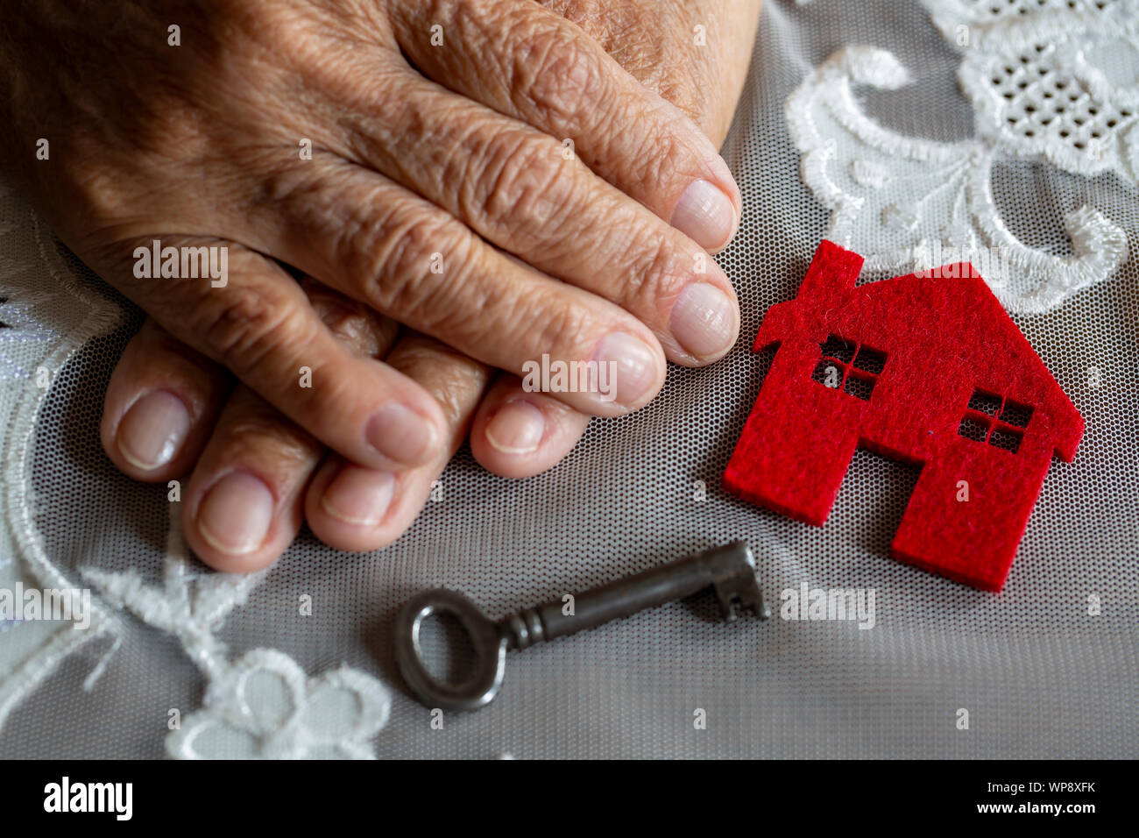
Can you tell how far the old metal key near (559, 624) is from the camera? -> Relative to the camera, the old metal key near (559, 624) sits at a depth of 26.0 cm.
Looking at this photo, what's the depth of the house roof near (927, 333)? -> The house roof near (927, 333) appears at a camera distance of 28.9 cm.
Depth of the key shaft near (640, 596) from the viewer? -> The distance from the camera to the key shaft near (640, 596) is 26.2 cm.
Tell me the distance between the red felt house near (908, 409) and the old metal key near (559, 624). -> Measured point to point, the red felt house near (908, 409) and the old metal key near (559, 624) are 8.0 cm apart.
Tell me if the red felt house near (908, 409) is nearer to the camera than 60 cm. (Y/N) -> Y
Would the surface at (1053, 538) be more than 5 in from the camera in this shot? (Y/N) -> Y
